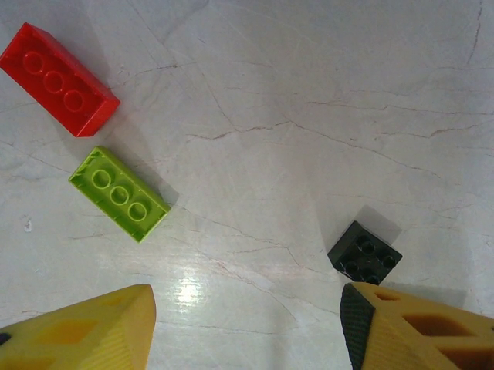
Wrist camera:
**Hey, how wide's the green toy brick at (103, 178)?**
Approximately 1.3 inches.

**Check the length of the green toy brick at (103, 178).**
Somewhere around 2.5 inches.

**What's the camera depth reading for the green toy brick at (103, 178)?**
8.0 inches or so.

